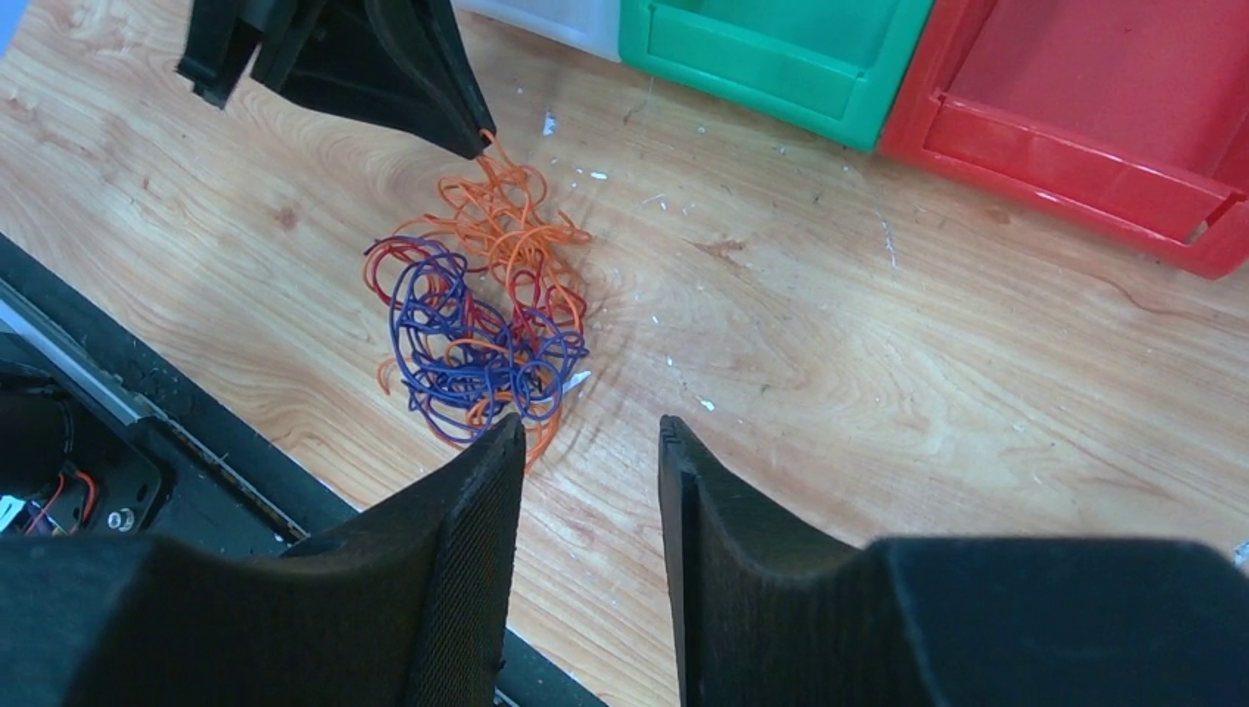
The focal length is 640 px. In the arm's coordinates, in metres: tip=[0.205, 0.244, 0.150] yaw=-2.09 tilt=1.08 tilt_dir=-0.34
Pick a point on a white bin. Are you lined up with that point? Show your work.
White bin: pixel (586, 28)
Going straight down, the gripper lands at: (703, 449)
Offset right in the image ≈ -0.042 m
Offset up in the image ≈ 0.188 m
Image right, in the arm's axes = (cos(yaw), sin(yaw)) = (cos(-2.09), sin(-2.09)) = (-0.496, -0.868)
Image up, in the arm's axes = (-sin(yaw), cos(yaw)) = (0.868, -0.496)
Move = offset right * image right + offset up * image up = -0.042 * (-0.496, -0.868) + 0.188 * (0.868, -0.496) = (0.184, -0.057) m
New position = tip + move = (0.205, 0.244) + (0.184, -0.057) = (0.389, 0.187) m
Distance to move = sqrt(0.184^2 + (-0.057)^2) = 0.193 m
Lined up (within 0.02 m)? 0.193 >= 0.02, so no
